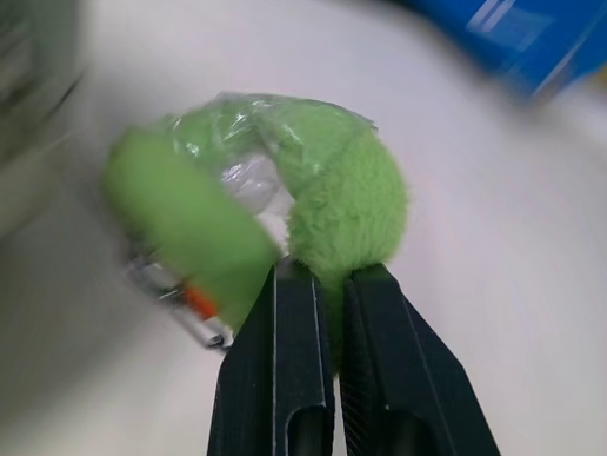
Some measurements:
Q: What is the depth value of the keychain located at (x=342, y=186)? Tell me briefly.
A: Close to 0.09 m.
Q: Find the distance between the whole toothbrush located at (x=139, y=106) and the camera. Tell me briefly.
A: I'd need a view that shows the whole toothbrush, and this one doesn't.
